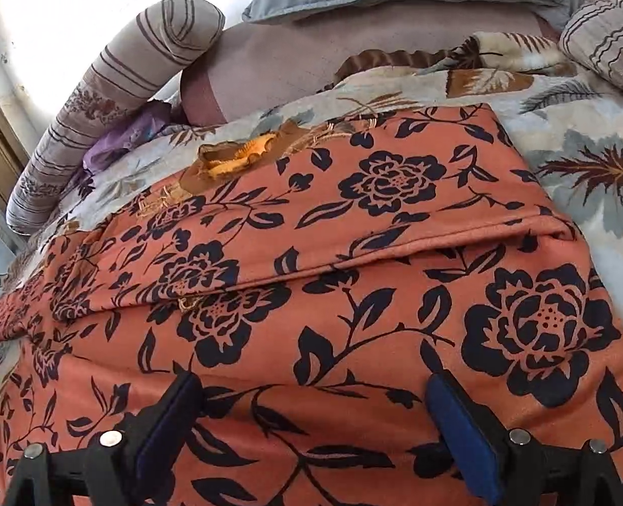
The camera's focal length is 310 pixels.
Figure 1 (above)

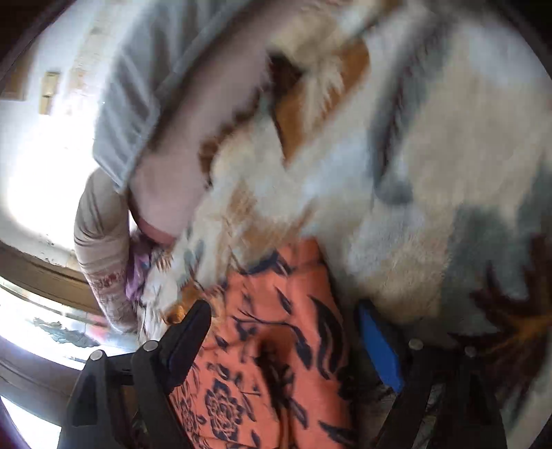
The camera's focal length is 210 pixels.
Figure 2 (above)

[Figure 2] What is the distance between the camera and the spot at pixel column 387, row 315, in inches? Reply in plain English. 3.3 inches from the camera.
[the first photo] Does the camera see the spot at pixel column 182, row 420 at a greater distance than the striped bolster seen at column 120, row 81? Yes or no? No.
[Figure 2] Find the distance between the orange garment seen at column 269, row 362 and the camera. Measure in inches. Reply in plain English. Somewhere near 4.6 inches.
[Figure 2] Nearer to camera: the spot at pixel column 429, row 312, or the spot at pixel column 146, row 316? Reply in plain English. Pretty sure it's the spot at pixel column 429, row 312.
